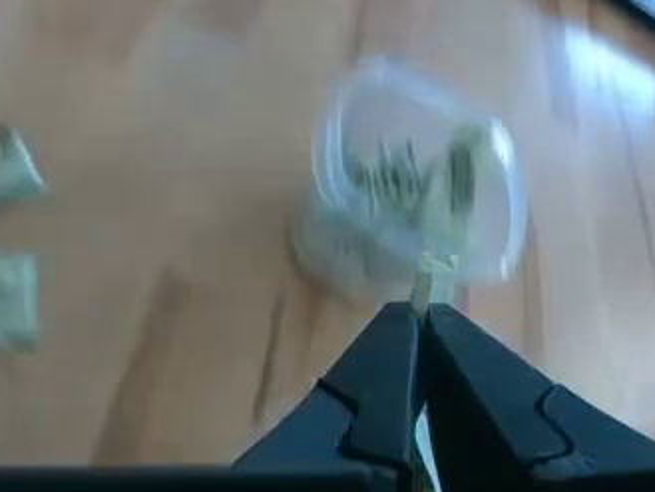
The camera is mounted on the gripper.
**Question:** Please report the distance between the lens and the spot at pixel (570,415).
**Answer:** 2.6 inches.

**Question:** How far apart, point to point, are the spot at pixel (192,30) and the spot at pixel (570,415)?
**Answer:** 10.9 inches.

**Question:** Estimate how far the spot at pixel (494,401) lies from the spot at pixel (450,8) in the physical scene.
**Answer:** 15.6 inches.

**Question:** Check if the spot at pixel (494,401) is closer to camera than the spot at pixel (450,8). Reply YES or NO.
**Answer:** YES.

